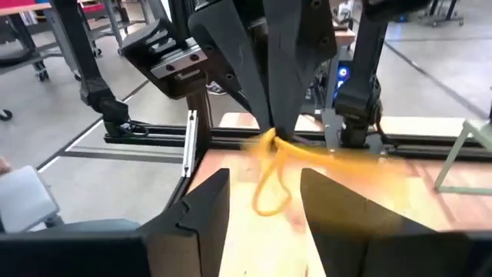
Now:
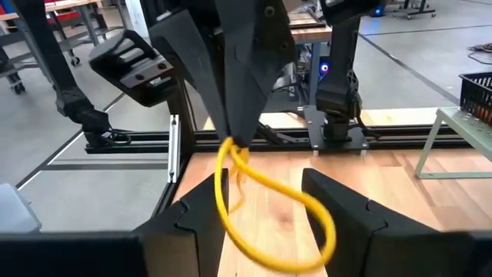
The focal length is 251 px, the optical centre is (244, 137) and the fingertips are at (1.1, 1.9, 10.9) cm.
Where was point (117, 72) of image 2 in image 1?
[147, 62]
